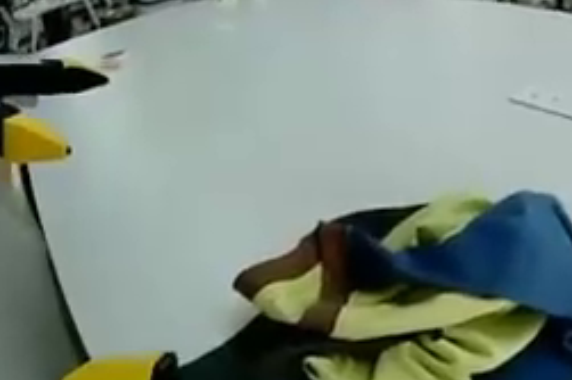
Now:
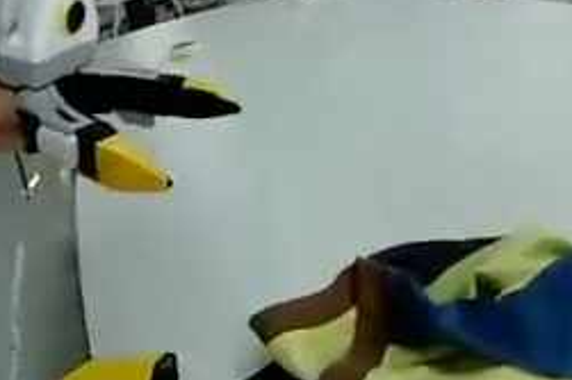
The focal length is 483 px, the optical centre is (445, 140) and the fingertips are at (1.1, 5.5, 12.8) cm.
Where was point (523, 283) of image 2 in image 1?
[455, 231]
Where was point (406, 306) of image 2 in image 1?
[363, 254]
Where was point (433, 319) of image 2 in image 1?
[388, 262]
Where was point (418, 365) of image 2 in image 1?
[378, 303]
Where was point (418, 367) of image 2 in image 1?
[379, 304]
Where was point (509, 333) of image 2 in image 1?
[449, 267]
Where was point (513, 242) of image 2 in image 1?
[444, 203]
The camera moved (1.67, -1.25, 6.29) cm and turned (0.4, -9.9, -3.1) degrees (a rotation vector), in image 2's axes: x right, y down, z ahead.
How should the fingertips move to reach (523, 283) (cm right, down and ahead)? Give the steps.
In image 1: (455, 231)
Lens distortion: too large to triangulate
Estimated depth ~ 25.3 cm
Right of the camera ~ 4.2 cm
Down from the camera ~ 7.8 cm
From the fingertips = (right, down, depth) - fingertips = (4.2, 7.8, 25.3) - (1.1, 5.5, 12.8) = (3.1, 2.3, 12.5) cm
Is that point where the fingertips would close? no
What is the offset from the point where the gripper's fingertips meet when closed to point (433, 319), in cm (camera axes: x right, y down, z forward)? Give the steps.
In image 1: (388, 262)
Lens distortion: too large to triangulate
Estimated depth ~ 22.9 cm
Right of the camera ~ -0.6 cm
Down from the camera ~ 8.9 cm
From the fingertips = (right, down, depth) - fingertips = (-0.6, 8.9, 22.9) - (1.1, 5.5, 12.8) = (-1.7, 3.4, 10.1) cm
Is that point where the fingertips would close? no
